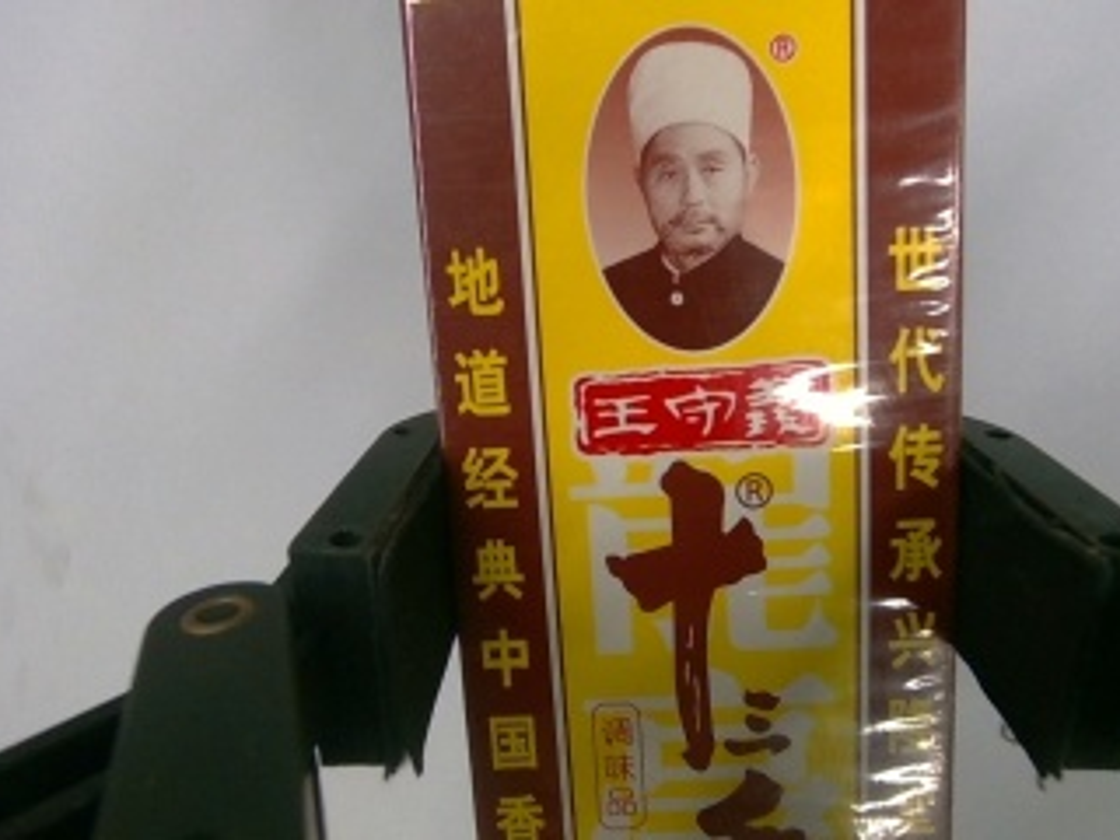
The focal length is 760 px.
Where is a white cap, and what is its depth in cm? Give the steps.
Location: (691, 78)
Edges: (628, 98), (750, 94)
Apparent span = sqrt((750 - 628)^2 + (98 - 94)^2) = 122 px
Actual span ≈ 1.1 cm
Distance = focal length * actual span / apparent span = 760 * 1.1 / 122 = 6.9 cm
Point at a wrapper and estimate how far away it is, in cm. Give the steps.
Location: (691, 218)
Edges: (442, 420), (957, 420)
Apparent span = 957 - 442 = 515 px
Actual span ≈ 5.2 cm
Distance = focal length * actual span / apparent span = 760 * 5.2 / 515 = 7.7 cm
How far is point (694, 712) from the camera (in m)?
0.081
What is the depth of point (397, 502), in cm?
7.0
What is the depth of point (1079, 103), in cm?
15.8
